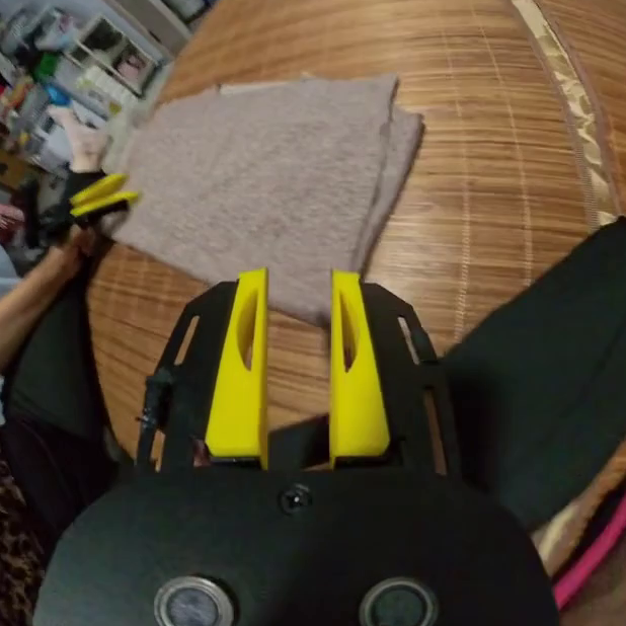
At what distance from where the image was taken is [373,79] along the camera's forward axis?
1.110 feet

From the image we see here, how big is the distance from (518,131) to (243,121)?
42.8 cm

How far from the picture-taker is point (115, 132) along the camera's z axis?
0.71 m

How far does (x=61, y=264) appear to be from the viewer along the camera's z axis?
447 mm

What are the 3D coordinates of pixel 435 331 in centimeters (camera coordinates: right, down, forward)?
(13.0, 2.2, 28.6)

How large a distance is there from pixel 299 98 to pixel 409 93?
6.90 inches

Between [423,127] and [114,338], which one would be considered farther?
[114,338]

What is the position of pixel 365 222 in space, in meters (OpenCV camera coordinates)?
(0.060, -0.103, 0.310)

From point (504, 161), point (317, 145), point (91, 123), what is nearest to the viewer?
point (504, 161)

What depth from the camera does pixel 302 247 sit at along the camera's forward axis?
1.107ft

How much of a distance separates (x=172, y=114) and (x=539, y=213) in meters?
0.72

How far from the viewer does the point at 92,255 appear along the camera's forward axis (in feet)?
1.76

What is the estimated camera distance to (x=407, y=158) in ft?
0.98

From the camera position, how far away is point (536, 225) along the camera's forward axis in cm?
24.6

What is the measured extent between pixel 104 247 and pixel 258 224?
43.4cm

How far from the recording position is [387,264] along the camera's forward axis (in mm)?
311

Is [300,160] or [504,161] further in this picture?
[300,160]

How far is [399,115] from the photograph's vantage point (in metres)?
0.31

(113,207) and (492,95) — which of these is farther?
(113,207)

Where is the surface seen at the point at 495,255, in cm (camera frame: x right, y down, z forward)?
(19.8, -5.8, 26.5)

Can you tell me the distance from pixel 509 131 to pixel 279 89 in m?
0.38

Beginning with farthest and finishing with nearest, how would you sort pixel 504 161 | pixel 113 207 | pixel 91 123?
pixel 91 123, pixel 113 207, pixel 504 161

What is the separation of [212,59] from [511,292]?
0.81 meters
